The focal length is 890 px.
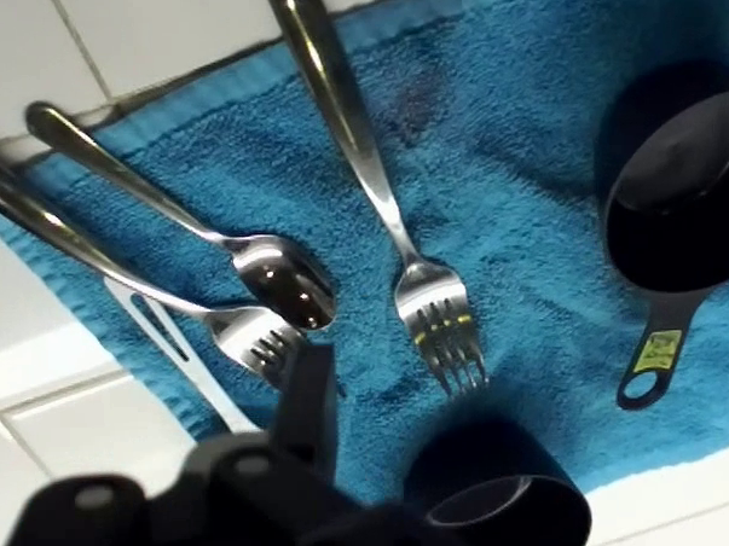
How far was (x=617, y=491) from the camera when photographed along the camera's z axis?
18.54 inches

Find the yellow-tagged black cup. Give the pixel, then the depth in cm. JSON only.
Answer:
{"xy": [707, 187], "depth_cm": 35.9}

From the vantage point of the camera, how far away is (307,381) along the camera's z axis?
0.463 feet

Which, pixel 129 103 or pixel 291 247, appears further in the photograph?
pixel 291 247

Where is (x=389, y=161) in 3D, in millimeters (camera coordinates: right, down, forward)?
(10, -43, 337)

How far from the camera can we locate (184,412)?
1.287 ft

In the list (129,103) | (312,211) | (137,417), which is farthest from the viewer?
(137,417)

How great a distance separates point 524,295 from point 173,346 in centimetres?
14.9

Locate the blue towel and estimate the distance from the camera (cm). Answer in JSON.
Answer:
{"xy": [526, 137], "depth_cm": 34.0}

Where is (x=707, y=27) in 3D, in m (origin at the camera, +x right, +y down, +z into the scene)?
(0.126, -0.090, 0.319)

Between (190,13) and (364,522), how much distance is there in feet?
0.792

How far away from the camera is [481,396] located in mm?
409

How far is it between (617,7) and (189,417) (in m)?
0.244

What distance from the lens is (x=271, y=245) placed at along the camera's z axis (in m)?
0.345

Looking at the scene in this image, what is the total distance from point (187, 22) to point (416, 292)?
0.461 ft

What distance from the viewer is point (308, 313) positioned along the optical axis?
360 mm

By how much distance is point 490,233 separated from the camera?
35.6 cm

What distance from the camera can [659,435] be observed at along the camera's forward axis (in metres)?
0.441

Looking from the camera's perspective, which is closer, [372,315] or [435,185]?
[435,185]
